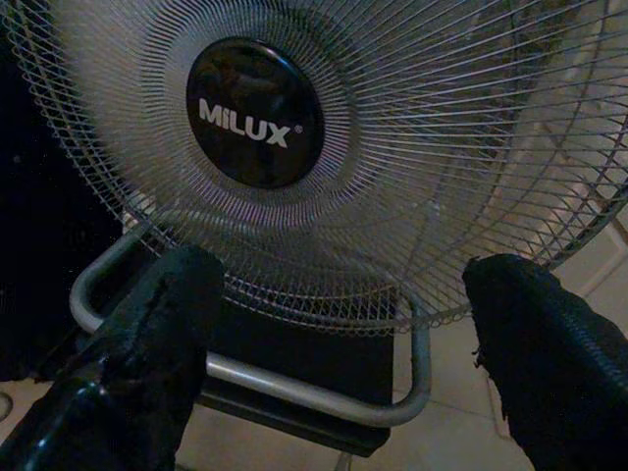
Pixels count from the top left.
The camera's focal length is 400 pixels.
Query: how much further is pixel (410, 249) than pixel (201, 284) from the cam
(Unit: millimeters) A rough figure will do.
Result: 195 millimeters
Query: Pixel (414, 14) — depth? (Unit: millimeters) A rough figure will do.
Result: 161 millimeters
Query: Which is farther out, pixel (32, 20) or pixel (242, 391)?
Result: Pixel (242, 391)
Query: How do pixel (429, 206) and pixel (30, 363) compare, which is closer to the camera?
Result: Pixel (429, 206)
